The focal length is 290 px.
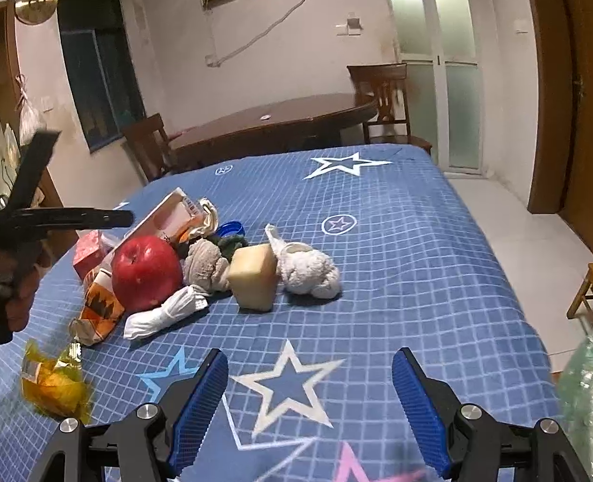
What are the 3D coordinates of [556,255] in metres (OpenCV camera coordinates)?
(1.472, 0.024, 1.169)

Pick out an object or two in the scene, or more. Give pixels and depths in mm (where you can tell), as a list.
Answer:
- tan block [254, 276]: 214 mm
- crumpled yellow wrapper [53, 376]
- blue star blanket [406, 256]: 252 mm
- white sock [163, 316]: 233 mm

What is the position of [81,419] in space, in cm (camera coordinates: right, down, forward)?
(-18.3, 13.9, 15.7)

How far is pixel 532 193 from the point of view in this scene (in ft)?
4.975

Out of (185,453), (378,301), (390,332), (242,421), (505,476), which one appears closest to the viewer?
(185,453)

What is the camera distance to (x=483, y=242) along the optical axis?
0.248 metres

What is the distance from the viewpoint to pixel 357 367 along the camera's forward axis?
0.555ft

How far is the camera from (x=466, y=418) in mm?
59

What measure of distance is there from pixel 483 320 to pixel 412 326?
0.054 m

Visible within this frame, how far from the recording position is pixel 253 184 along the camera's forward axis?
0.498m

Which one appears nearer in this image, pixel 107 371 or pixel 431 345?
pixel 431 345

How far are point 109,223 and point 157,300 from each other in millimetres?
93

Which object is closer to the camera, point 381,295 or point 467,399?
point 467,399

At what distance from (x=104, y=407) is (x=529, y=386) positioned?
309 millimetres

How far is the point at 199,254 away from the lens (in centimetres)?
25.8

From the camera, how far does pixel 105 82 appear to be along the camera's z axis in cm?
152.9

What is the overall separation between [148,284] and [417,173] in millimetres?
394

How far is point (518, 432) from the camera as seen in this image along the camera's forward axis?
0.053m
